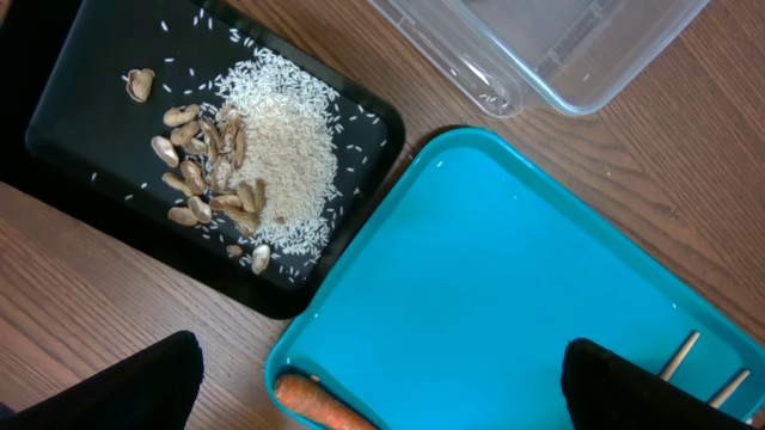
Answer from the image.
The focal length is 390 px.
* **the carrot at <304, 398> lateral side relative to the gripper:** Left.
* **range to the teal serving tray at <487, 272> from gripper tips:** 263 mm.
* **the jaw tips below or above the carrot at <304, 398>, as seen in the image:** Above.
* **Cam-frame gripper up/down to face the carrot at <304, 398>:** Down.
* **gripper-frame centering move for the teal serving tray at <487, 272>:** 91 mm to the right, 123 mm down.
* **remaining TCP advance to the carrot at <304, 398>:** 159 mm.
